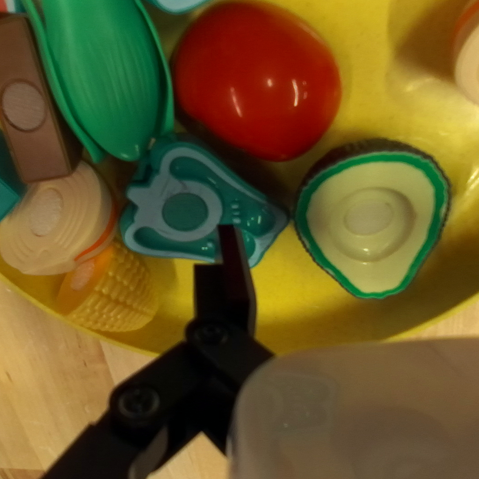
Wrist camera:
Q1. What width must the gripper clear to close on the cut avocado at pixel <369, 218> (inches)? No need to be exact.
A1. That'd be about 2 inches.

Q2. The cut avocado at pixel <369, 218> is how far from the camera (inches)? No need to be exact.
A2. It's roughly 6 inches from the lens.

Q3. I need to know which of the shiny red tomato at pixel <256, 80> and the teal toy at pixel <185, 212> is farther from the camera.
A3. The teal toy is the farther one.

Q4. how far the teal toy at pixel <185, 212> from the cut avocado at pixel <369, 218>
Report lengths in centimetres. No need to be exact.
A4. Looks like 6 centimetres.

